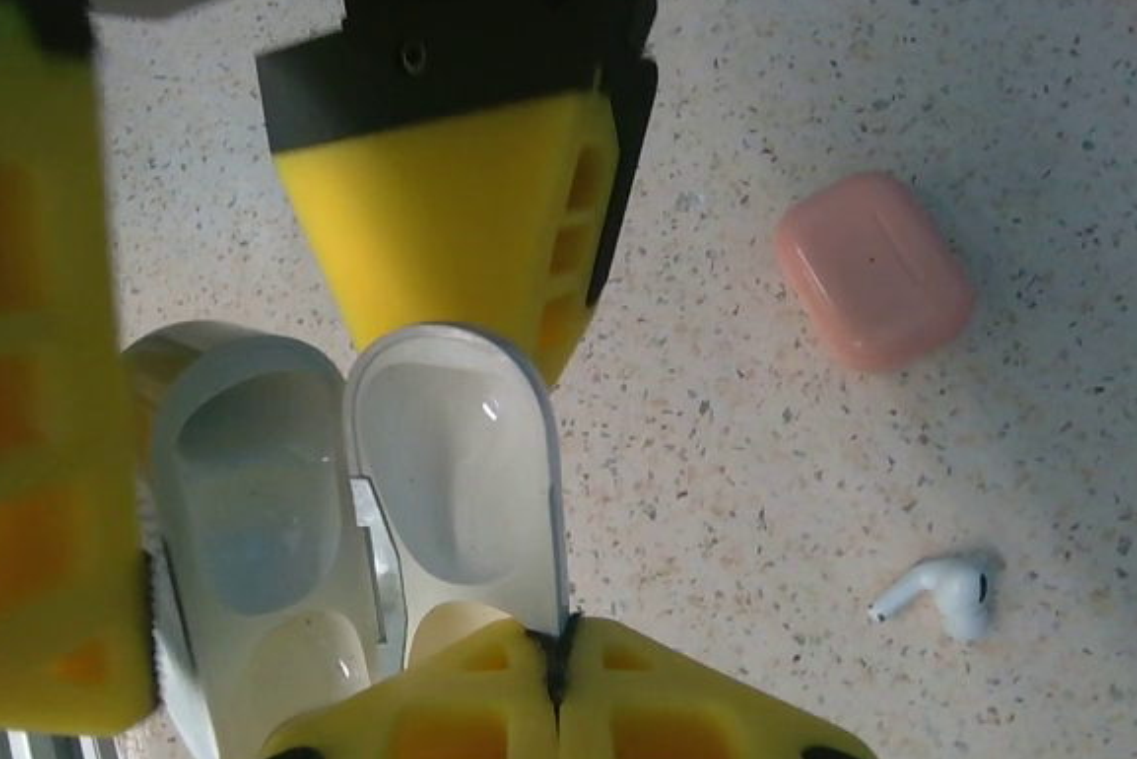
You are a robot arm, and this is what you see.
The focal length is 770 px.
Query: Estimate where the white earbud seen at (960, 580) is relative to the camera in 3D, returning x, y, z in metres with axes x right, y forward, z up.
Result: (0.114, 0.212, -0.057)
